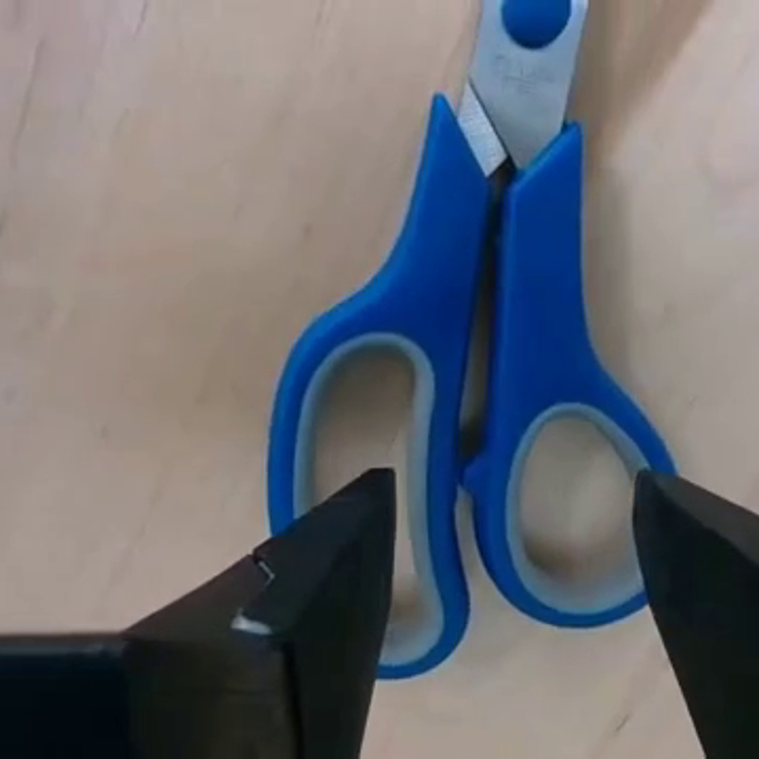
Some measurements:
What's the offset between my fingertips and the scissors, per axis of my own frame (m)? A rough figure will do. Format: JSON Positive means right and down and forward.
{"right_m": -0.02, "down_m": -0.03, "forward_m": 0.01}
